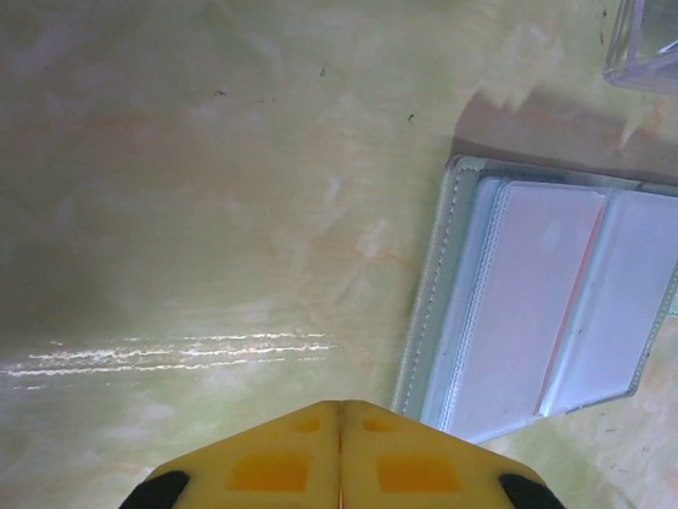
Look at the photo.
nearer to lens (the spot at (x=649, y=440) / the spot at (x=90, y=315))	spot at (x=90, y=315)
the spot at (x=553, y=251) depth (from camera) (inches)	6.3
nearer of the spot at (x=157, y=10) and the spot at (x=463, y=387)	spot at (x=157, y=10)
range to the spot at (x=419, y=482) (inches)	2.8
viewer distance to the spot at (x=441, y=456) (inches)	2.8
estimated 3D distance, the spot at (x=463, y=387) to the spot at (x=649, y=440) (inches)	8.3
